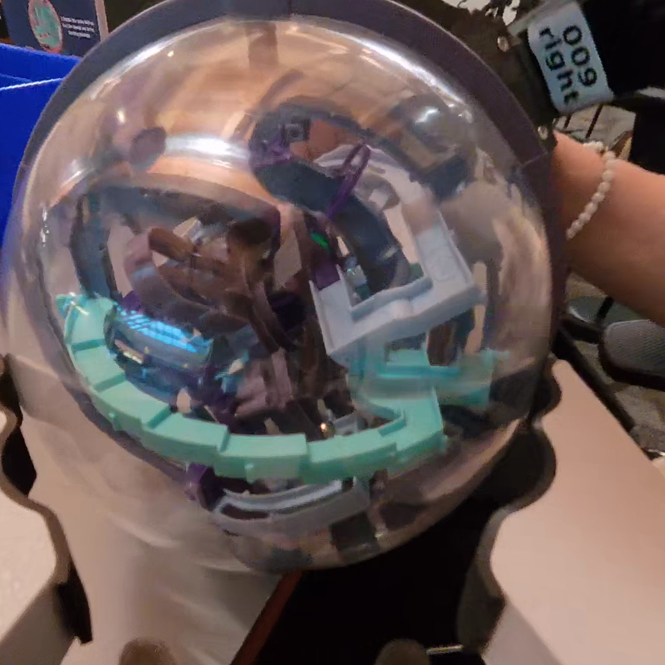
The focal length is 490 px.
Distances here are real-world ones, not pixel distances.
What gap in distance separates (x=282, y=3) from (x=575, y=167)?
25.3cm

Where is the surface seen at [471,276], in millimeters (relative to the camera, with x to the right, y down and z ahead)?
(28, -11, 111)

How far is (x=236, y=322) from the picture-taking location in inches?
4.05

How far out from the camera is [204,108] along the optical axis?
4.19 inches

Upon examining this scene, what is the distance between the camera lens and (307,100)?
0.356 feet

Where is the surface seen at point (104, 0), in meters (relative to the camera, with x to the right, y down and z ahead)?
(-0.241, -0.337, 0.531)

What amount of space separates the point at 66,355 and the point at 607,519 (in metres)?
0.106

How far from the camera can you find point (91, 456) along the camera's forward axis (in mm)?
103

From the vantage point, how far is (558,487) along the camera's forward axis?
0.284 ft

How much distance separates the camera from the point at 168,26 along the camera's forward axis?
110mm

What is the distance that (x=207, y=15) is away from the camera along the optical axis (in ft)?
0.361

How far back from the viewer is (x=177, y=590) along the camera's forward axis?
0.542 ft
